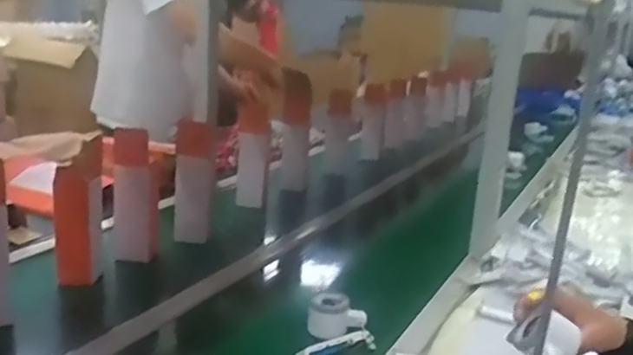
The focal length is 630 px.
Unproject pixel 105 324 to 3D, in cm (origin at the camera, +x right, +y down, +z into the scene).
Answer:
(-35.8, 24.9, 106.5)

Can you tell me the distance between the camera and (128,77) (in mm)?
1783

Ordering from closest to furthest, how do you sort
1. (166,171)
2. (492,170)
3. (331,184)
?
(492,170) < (166,171) < (331,184)

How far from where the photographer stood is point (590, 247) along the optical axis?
4.544 feet

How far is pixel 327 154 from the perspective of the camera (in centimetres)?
166.7

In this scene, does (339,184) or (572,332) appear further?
(339,184)

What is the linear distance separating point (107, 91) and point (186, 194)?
2.636 ft

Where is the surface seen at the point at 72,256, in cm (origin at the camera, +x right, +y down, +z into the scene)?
(-38.1, 12.4, 98.2)

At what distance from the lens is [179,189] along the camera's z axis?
1.192 meters

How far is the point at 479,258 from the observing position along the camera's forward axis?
1.194 m

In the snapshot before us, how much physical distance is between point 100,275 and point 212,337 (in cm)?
53.4

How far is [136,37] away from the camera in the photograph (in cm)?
173.0

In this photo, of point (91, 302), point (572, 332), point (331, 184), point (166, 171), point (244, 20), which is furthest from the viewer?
point (244, 20)

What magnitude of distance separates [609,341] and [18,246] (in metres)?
0.989

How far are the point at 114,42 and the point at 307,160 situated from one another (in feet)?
2.128

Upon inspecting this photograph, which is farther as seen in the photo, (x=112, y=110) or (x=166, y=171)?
(x=112, y=110)

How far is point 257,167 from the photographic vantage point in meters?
1.428

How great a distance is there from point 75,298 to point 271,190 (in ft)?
2.262

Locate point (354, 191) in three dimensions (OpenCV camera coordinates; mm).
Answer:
(103, 39, 1712)

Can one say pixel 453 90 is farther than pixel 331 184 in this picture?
Yes

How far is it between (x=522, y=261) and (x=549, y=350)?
1.684 feet

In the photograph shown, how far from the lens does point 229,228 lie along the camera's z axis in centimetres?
151.2

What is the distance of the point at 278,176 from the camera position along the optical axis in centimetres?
160.4
